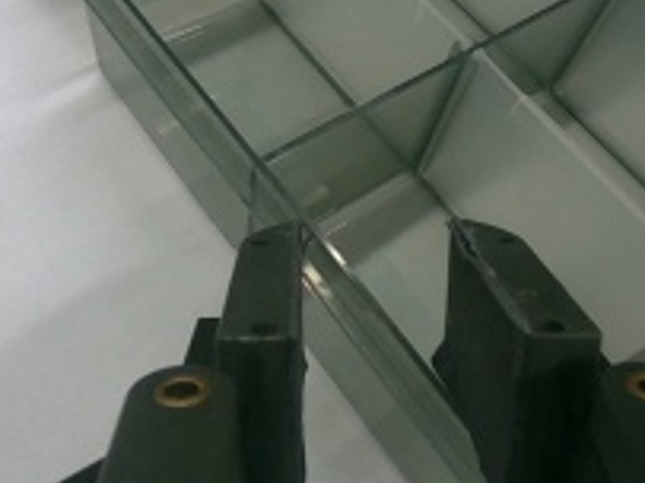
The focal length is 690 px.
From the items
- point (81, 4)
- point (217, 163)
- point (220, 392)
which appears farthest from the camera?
point (81, 4)

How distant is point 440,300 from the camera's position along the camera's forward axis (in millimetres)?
147

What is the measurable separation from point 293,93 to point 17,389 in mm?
90

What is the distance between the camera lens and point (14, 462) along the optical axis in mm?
121

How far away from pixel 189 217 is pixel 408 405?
7.8cm

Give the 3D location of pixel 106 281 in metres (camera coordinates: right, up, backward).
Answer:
(-0.044, -0.008, -0.140)

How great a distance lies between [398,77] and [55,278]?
0.08 m

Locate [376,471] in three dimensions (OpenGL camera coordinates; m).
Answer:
(0.010, -0.043, -0.130)

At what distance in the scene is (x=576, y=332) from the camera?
0.07 meters

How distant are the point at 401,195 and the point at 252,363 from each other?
0.10m

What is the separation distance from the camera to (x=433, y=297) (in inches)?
5.81

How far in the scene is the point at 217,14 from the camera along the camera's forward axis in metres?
0.17

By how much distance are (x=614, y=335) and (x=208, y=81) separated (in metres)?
0.11

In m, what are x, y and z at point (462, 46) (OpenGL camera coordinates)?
(0.026, 0.036, -0.127)

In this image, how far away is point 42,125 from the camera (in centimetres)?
15.4

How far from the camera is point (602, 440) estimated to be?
0.07m

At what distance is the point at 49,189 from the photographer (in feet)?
0.48

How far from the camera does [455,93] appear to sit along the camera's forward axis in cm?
13.3

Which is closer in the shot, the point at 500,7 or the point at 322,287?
the point at 322,287

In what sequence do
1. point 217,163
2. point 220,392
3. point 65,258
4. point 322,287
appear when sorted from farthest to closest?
point 65,258
point 217,163
point 322,287
point 220,392

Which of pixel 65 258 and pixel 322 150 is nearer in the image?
pixel 322 150

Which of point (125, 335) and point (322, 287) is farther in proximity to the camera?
point (125, 335)

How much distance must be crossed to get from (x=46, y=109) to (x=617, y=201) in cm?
12.2
